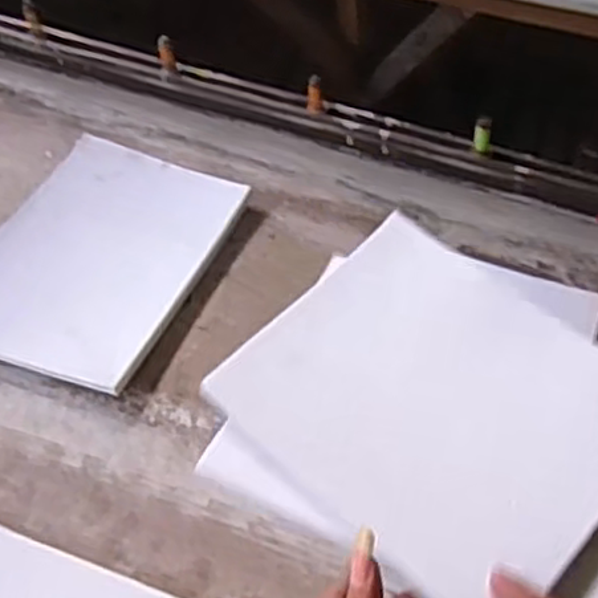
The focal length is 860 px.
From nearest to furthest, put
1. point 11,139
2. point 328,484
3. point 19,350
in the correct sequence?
point 328,484 < point 19,350 < point 11,139

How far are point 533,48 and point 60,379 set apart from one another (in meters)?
1.036

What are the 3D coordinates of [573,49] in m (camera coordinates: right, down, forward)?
(0.462, -0.420, 1.404)

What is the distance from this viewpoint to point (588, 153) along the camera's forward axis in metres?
1.395

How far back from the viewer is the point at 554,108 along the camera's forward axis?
4.767ft

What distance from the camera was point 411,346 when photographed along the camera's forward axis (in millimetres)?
629

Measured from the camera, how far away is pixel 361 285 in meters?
0.662

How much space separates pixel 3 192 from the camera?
915mm

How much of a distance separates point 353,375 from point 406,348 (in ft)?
0.145

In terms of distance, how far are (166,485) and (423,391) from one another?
0.237 meters

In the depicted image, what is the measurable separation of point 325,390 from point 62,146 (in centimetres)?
48.6

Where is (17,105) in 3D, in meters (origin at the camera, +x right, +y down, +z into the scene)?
(-0.315, -0.218, 0.984)

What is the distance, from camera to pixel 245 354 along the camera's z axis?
2.084 ft

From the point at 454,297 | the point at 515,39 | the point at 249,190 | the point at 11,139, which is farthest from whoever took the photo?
the point at 515,39

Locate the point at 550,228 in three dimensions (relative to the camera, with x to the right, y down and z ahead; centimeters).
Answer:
(24.8, -6.9, 83.1)

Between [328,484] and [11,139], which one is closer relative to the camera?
[328,484]

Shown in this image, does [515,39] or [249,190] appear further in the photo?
[515,39]

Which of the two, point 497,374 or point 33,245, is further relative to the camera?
point 33,245

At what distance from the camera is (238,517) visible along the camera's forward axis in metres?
0.696

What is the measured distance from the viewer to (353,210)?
87.2 cm

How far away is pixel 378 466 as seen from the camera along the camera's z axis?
1.918ft

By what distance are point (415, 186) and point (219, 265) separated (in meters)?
0.218

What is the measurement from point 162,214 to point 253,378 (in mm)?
284
